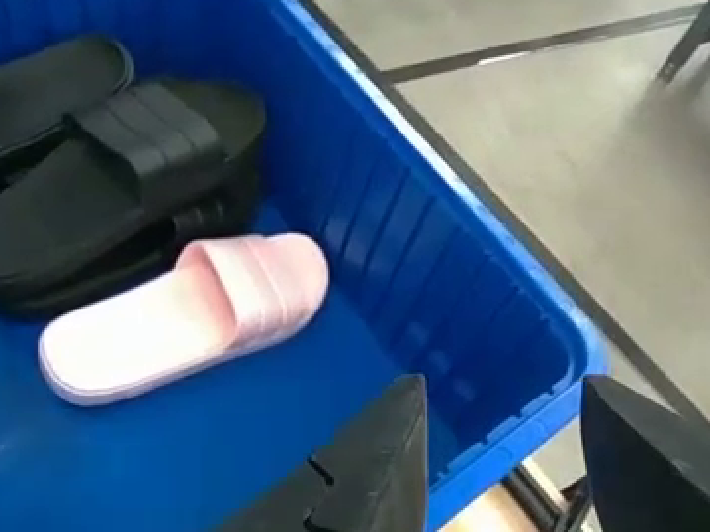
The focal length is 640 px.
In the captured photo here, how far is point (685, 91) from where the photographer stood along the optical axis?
9.465 feet

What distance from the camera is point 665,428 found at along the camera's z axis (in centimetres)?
7.8

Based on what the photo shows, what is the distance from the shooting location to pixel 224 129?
0.573 m

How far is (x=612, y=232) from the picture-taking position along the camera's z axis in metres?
2.166

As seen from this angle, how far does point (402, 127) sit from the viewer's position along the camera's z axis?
516 millimetres

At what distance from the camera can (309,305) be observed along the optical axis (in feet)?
1.959

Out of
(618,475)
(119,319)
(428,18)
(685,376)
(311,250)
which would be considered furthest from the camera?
(428,18)

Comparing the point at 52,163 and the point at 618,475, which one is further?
the point at 52,163

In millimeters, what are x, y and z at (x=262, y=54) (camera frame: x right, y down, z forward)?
(-81, -192, 614)

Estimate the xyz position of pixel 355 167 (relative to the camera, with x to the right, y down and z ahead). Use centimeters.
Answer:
(0.2, -8.4, 56.0)

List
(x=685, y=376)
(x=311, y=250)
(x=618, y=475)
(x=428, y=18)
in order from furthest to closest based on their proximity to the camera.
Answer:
1. (x=428, y=18)
2. (x=685, y=376)
3. (x=311, y=250)
4. (x=618, y=475)

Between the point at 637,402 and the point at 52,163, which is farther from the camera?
the point at 52,163

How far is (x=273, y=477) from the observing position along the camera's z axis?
526mm

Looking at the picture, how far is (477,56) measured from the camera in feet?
8.629

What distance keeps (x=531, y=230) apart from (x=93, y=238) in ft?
5.696

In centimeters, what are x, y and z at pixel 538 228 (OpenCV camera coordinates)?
(61.5, -12.7, 209.5)

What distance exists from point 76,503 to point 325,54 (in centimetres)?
39.2

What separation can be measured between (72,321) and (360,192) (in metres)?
0.241

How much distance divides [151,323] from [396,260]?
199mm

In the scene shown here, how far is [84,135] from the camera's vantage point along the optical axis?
0.554 meters

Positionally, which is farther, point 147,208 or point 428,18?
point 428,18

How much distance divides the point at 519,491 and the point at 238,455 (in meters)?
0.244

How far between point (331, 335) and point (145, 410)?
0.171 meters
